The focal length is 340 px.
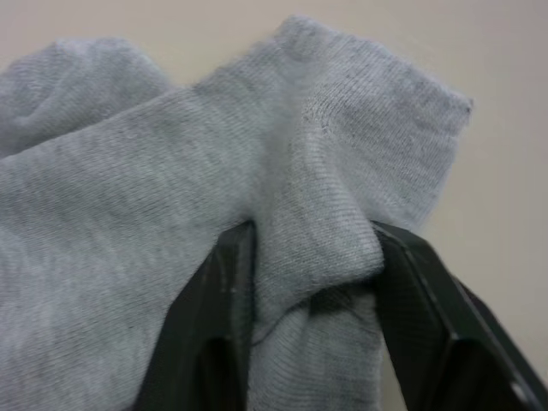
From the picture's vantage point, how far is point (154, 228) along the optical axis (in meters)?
0.093

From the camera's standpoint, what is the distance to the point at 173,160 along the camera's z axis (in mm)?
98

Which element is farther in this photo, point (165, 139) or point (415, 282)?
point (165, 139)

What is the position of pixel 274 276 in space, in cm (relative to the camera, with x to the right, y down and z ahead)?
(0.0, 1.7, 7.9)

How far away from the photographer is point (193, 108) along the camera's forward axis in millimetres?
101

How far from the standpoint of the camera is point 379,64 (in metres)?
0.095

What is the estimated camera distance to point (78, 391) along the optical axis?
7.9 centimetres

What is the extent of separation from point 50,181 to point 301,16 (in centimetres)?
8.9

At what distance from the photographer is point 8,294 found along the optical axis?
9.0 centimetres

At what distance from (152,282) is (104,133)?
46 millimetres

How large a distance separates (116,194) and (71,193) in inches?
0.52

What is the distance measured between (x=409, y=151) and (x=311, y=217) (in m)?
0.040

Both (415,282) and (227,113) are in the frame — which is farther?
(227,113)

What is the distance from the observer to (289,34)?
4.06 inches

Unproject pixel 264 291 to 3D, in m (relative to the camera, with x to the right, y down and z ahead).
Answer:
(-0.002, 0.021, 0.079)

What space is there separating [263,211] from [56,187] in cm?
6.0

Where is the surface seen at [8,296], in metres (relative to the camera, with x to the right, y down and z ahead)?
(-0.072, 0.025, 0.090)

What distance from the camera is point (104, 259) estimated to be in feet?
0.308

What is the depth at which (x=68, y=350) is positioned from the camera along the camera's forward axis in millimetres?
83

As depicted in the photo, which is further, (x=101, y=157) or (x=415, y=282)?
(x=101, y=157)

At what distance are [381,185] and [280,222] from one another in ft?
0.112
